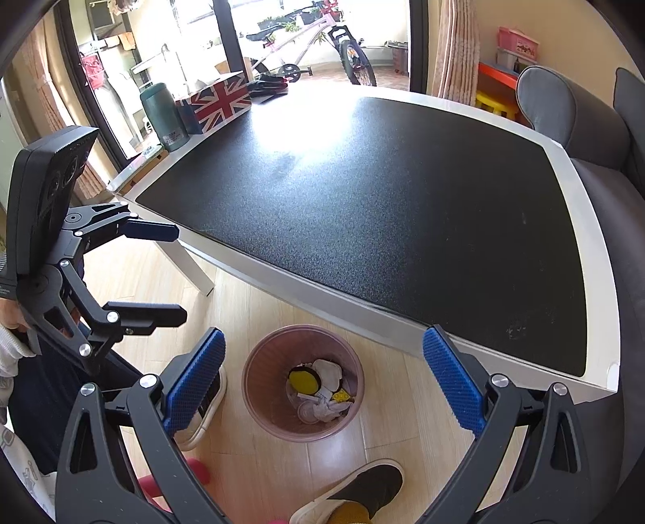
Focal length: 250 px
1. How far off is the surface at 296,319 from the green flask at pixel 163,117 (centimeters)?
59.5
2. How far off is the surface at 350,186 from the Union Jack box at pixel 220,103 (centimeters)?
41.0
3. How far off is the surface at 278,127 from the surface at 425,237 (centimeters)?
32.4
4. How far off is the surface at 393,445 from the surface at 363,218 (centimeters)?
52.4
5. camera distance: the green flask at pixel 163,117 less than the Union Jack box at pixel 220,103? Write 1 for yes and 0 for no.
1
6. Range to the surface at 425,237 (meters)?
0.212
